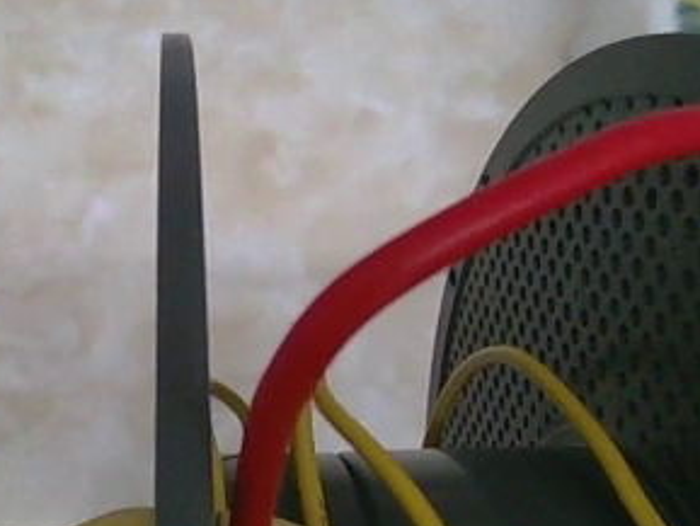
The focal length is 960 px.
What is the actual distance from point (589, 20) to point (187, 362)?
406 millimetres

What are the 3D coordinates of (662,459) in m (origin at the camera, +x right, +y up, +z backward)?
(0.040, -0.026, -0.135)

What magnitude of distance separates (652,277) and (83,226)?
0.304 metres

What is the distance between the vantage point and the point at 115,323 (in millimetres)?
392

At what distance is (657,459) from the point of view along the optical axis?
136 mm

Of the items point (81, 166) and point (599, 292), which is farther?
point (81, 166)

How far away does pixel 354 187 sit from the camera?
16.69 inches

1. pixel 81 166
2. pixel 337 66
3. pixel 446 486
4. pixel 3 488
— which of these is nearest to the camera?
pixel 446 486

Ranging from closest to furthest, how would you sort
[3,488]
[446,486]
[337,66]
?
[446,486] → [3,488] → [337,66]

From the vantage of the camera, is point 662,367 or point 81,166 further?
point 81,166

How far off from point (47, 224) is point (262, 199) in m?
0.094

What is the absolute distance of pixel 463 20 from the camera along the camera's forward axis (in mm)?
451

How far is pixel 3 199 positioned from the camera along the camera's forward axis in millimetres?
393

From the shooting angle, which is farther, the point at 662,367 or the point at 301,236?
the point at 301,236

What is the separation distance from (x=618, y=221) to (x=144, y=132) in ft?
0.985

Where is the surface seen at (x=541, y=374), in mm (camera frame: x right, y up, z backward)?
(30, -18, -163)

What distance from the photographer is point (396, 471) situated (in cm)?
12.8

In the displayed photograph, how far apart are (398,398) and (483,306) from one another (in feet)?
0.735

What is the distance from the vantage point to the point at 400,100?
17.19 inches

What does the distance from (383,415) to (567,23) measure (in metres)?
0.202

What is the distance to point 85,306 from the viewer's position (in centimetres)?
39.1

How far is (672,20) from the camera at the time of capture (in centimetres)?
37.9

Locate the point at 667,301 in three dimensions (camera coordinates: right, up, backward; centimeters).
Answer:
(4.1, -0.5, -13.3)
